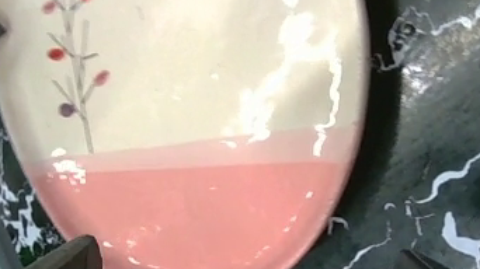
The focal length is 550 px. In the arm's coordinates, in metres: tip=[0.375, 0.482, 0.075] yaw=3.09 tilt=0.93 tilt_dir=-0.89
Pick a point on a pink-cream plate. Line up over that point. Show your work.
Pink-cream plate: pixel (181, 52)
Spot straight below the gripper: (359, 208)
Error right in the image ≈ -0.073 m
Error up in the image ≈ 0.054 m
Image right, in the arm's axes = (cos(yaw), sin(yaw)) = (cos(3.09), sin(3.09)) = (-0.999, 0.052)
Image up, in the arm's axes = (-sin(yaw), cos(yaw)) = (-0.052, -0.999)
Move = error right × image right + error up × image up = -0.073 × (-0.999, 0.052) + 0.054 × (-0.052, -0.999) = (0.070, -0.058) m
Goal = tip + move = (0.375, 0.482) + (0.070, -0.058) = (0.445, 0.424) m
Distance to move = √(0.070² + (-0.058)²) = 0.091 m
Lined up before moving (within 0.02 m)? 0.091 ≥ 0.02, so no
